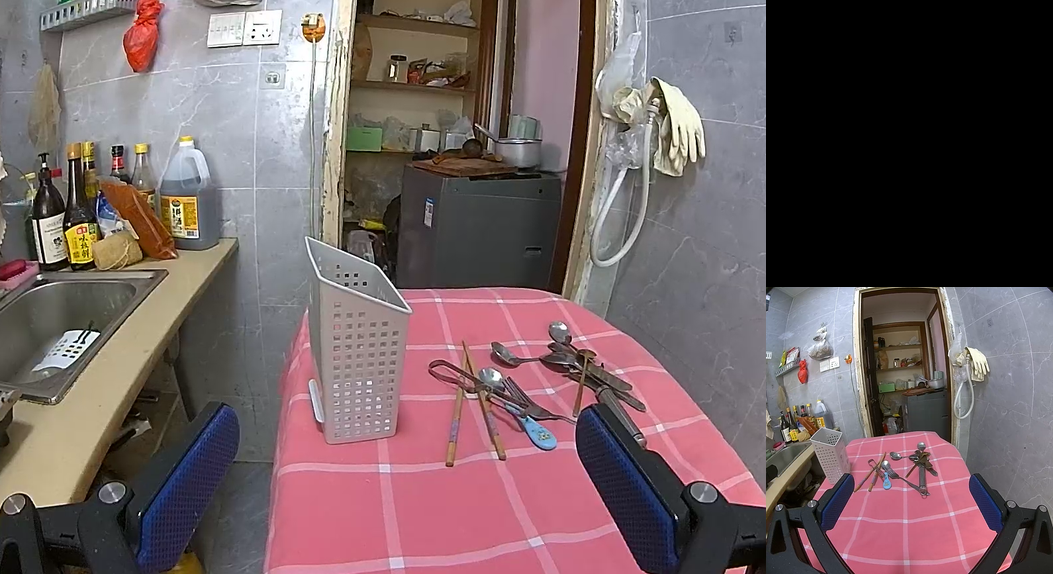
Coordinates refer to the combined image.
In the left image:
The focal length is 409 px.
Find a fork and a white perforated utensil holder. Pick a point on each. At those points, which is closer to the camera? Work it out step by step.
Fork: at (524, 401), depth: about 42.6 cm
White perforated utensil holder: at (357, 358), depth: about 32.8 cm
Comparison: 32.8 < 42.6
Closer: white perforated utensil holder
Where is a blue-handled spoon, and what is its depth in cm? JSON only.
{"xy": [538, 432], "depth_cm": 36.8}
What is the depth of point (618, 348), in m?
0.536
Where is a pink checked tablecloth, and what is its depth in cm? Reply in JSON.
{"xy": [448, 557], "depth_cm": 23.9}
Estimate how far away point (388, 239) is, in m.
2.015
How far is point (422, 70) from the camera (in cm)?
202.6
